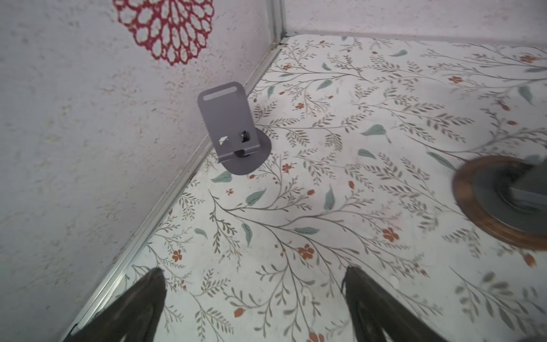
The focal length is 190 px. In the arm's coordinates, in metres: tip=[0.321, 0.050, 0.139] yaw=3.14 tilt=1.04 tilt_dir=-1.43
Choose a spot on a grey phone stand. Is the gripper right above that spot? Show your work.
Grey phone stand: at (242, 144)
Where the gripper would land: (284, 289)
Offset right in the picture: about -0.036 m
Offset up in the picture: about 0.151 m
Picture right, in the arm's axes = (cos(yaw), sin(yaw)) = (cos(3.14), sin(3.14)) = (-1.000, 0.002)
Picture up, in the arm's axes = (-sin(yaw), cos(yaw)) = (-0.002, -1.000)
Move = offset right * picture right + offset up * picture up = -0.036 * (-1.000, 0.002) + 0.151 * (-0.002, -1.000) = (0.036, -0.151) m
Target = tip + move = (0.321, 0.050) + (0.036, -0.151) = (0.357, -0.101) m
Distance to move = sqrt(0.036^2 + (-0.151)^2) = 0.155 m
Lined up (within 0.02 m)? 0.155 >= 0.02, so no
